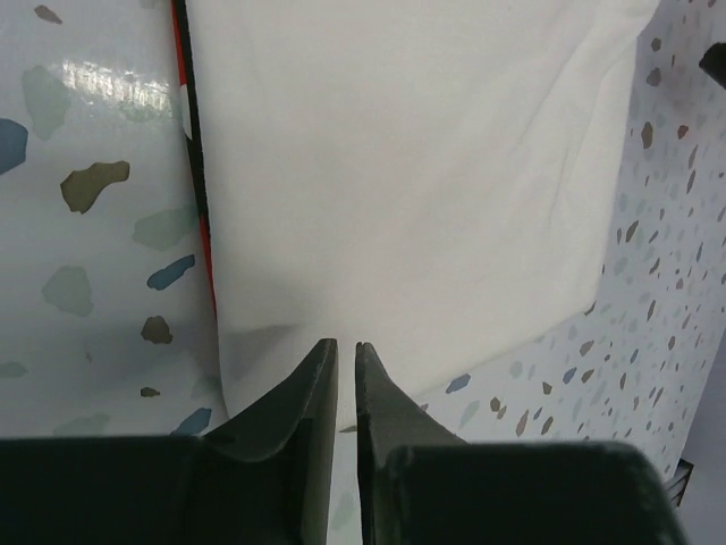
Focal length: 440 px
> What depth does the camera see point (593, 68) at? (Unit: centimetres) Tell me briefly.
Along the camera's viewing axis, point (593, 68) is 22.4 centimetres out.
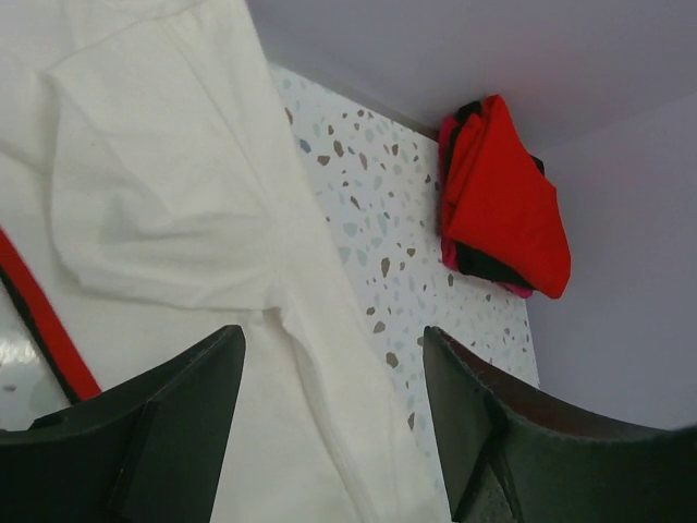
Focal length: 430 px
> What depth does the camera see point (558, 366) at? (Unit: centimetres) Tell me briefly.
Along the camera's viewing axis, point (558, 366) is 75.5 centimetres out.
